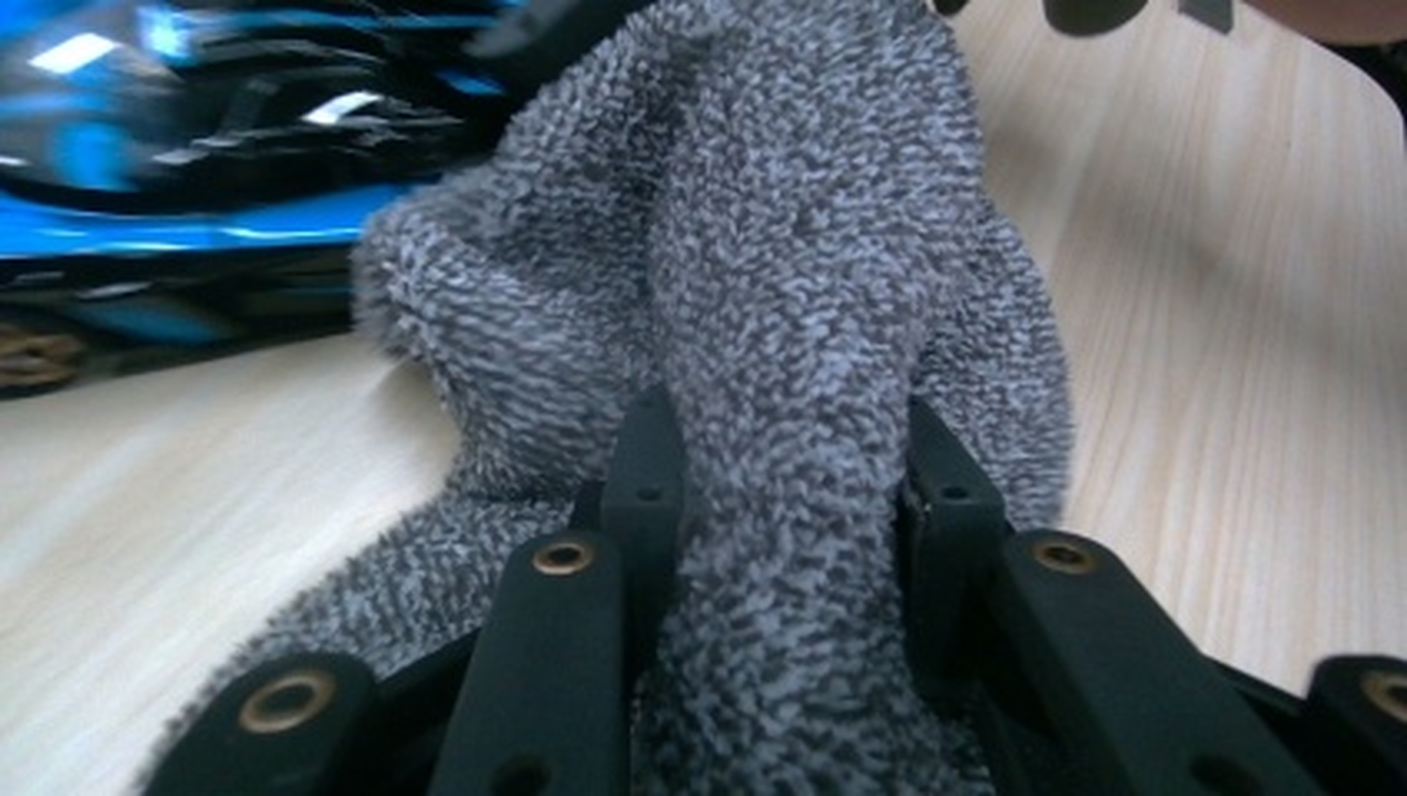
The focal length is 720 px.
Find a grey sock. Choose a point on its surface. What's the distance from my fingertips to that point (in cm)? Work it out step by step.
Where the fingertips would meet: pixel (765, 446), depth ≈ 11.4 cm
Grey sock: pixel (781, 300), depth ≈ 7.6 cm
Ahead = object depth − fingertip depth = 7.6 − 11.4 = -3.8 cm
Right of the fingertips ≈ -0.2 cm
Down from the fingertips ≈ -1.8 cm
Straight-line distance = √(ahead² + right² + down²) = √((-3.8)² + (-0.2)² + (-1.8)²) = 4.2 cm
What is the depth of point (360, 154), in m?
0.11
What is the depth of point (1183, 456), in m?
0.16
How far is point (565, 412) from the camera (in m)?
0.09
